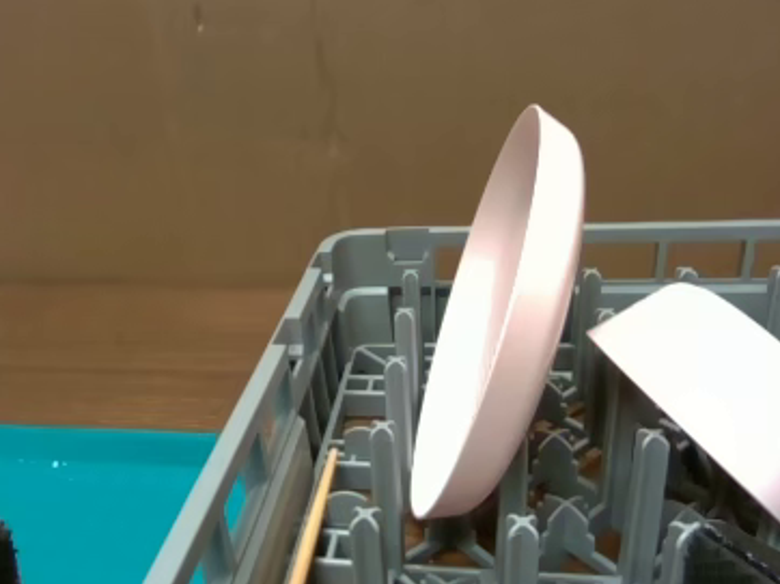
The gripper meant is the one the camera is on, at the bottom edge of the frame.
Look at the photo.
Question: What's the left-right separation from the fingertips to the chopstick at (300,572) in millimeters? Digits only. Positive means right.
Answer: -21

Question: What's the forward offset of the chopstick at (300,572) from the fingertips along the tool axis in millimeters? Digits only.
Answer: 156

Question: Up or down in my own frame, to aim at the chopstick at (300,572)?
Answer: down

